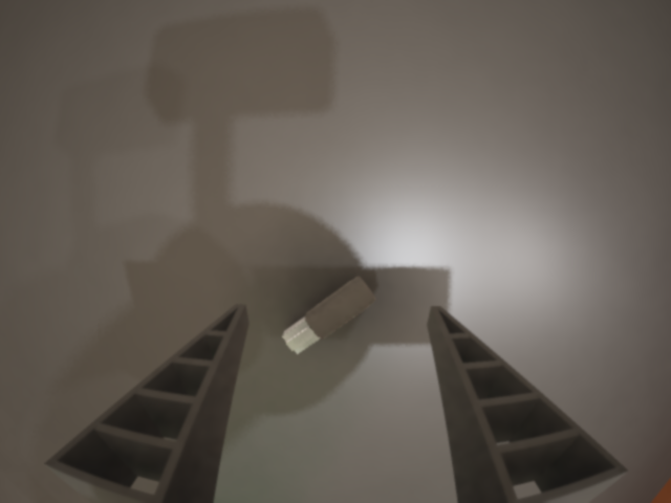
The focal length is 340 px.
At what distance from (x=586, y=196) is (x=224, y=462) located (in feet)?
0.89

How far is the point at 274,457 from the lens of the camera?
0.19 metres

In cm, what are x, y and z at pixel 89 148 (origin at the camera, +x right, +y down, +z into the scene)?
(-14.0, -5.9, 15.5)

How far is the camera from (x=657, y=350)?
16.8 cm

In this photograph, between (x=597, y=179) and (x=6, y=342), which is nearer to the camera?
(x=597, y=179)

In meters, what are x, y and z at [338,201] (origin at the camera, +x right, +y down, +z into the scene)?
(0.001, -0.023, 0.158)

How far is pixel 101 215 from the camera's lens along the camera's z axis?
0.16 m

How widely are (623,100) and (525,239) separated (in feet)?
0.37

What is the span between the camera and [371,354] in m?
0.17

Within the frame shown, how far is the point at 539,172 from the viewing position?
0.496 feet

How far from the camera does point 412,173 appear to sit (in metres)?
0.15

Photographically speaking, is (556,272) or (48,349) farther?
(48,349)

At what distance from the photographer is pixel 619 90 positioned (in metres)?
0.14

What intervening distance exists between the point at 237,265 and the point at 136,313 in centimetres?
7.1

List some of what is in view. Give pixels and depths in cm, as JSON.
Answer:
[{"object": "plug", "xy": [329, 314], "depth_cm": 15.4}]

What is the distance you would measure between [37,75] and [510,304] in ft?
1.07

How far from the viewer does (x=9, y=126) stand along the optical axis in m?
0.15
